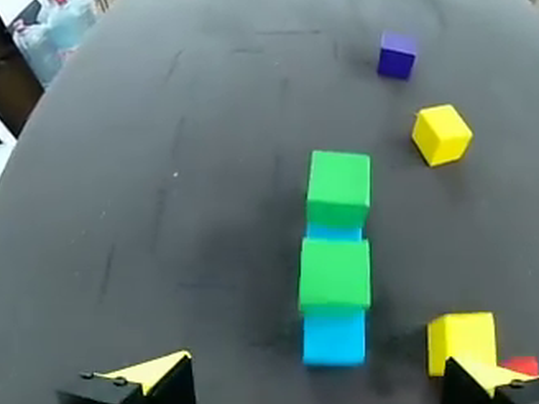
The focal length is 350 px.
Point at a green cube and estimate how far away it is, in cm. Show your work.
Pixel: (339, 176)
Opposite edges: (337, 228), (341, 154)
Span in pixels = √((341 − 337)² + (228 − 154)²) = 74 px
Physical span ≈ 3.8 cm
Depth = focal length × physical span / span in pixels = 350 × 3.8 / 74 = 18.0 cm
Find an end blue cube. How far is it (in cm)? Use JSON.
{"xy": [396, 48], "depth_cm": 26.4}
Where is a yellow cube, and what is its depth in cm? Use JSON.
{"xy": [441, 135], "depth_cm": 22.2}
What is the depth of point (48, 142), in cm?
26.2
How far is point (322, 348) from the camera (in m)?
0.162
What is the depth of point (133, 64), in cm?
30.6
